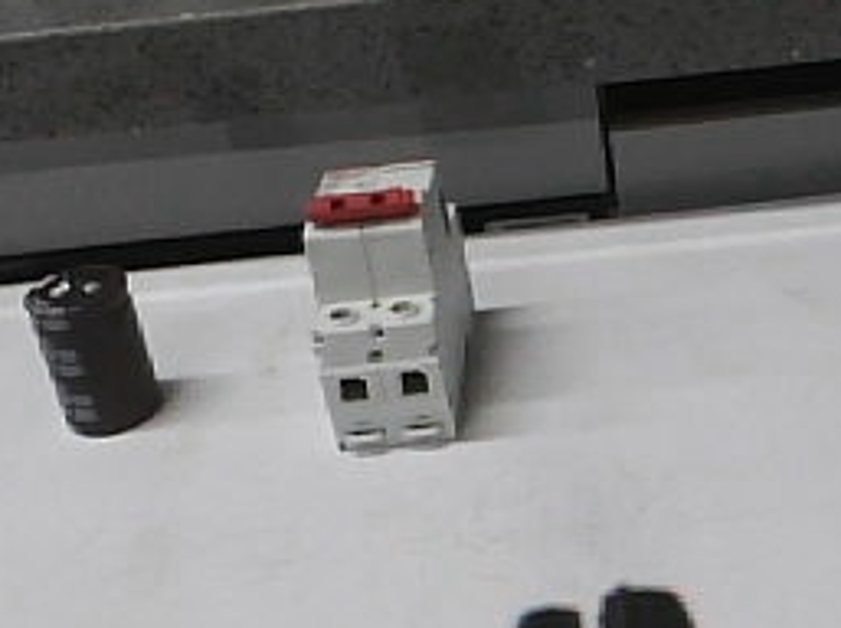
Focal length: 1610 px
[request] How wide does the black cylinder measure, in centimetres? Reply in plain English.
[reply] The width of the black cylinder is 2.9 centimetres.
[request] What would a ruler say the black cylinder is, lengthwise, in centimetres? Reply in plain English.
[reply] At full length, the black cylinder measures close to 5.1 centimetres.
[request] What's the range from the camera to the black cylinder, in centimetres? Reply in plain English.
[reply] The picture puts the black cylinder at a depth of 47.5 centimetres.
